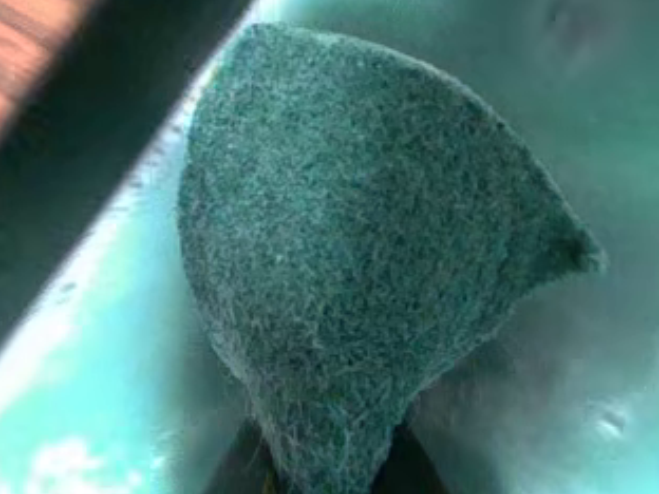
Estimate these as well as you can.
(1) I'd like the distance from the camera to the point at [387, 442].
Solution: approx. 3.2 in
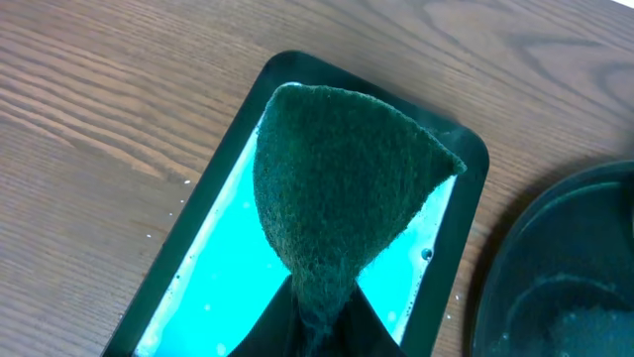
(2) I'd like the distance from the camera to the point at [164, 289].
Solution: approx. 8.8 in
